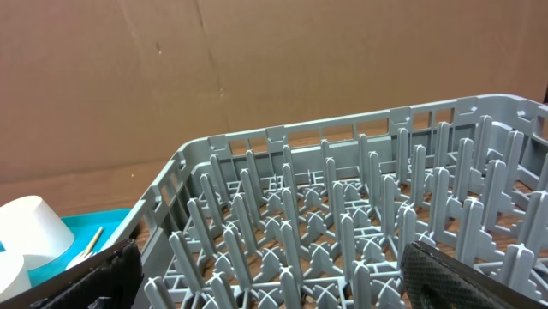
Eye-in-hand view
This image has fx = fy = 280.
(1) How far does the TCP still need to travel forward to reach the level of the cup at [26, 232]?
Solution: About 22.0cm, forward only.
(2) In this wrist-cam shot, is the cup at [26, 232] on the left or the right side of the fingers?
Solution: For the cup at [26, 232], it's left.
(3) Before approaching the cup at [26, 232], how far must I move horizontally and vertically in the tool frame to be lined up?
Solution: Move 33.3cm left and 18.0cm down.
